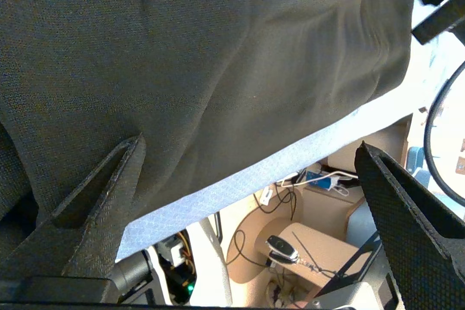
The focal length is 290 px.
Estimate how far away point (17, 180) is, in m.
0.111
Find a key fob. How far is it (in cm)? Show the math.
Position in the image: (279, 244)
Edges: (267, 239), (297, 256)
Size in pixels = √((297 − 267)² + (256 − 239)²) = 34 px
Physical size ≈ 5.7 cm
Depth = focal length × physical size / size in pixels = 290 × 5.7 / 34 = 48.6 cm
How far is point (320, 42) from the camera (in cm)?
24.0
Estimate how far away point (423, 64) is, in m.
0.718
